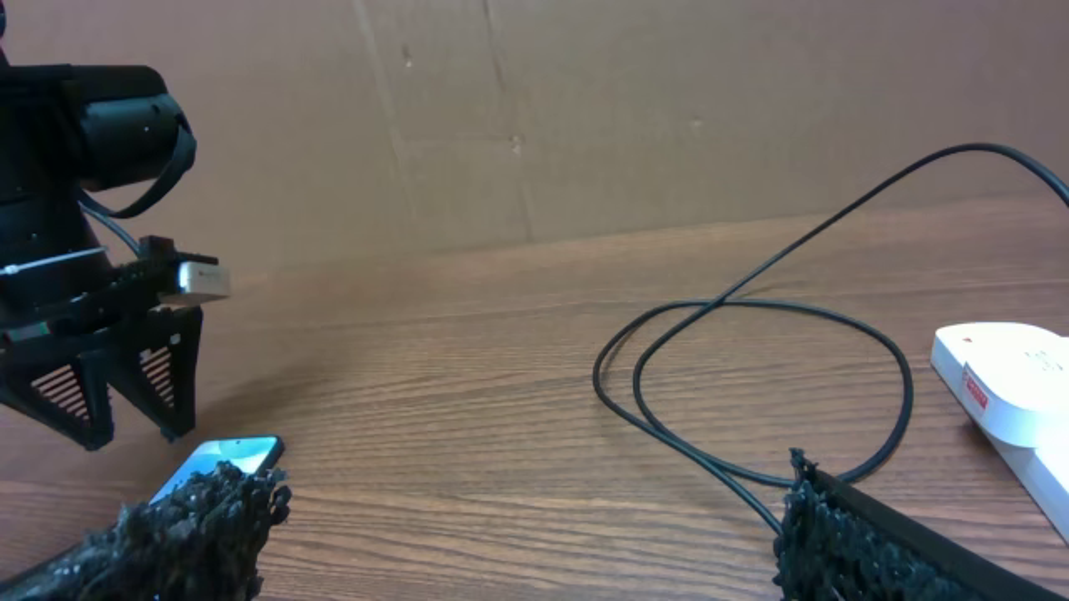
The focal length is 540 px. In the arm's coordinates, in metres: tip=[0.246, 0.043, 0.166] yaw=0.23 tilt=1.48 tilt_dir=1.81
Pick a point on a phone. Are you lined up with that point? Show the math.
Phone: at (254, 453)
Spot straight below the gripper: below the image
Offset right in the image ≈ -0.237 m
Offset up in the image ≈ 0.218 m
Image right, in the arm's axes = (cos(yaw), sin(yaw)) = (cos(0.23), sin(0.23)) = (0.974, 0.228)
Image up, in the arm's axes = (-sin(yaw), cos(yaw)) = (-0.228, 0.974)
Move = offset right × image right + offset up × image up = -0.237 × (0.974, 0.228) + 0.218 × (-0.228, 0.974) = (-0.281, 0.158) m
Goal = tip + move = (0.246, 0.043) + (-0.281, 0.158) = (-0.035, 0.201) m
Distance to move = √((-0.281)² + 0.158²) = 0.322 m
Lined up (within 0.02 m)? 0.322 ≥ 0.02, so no
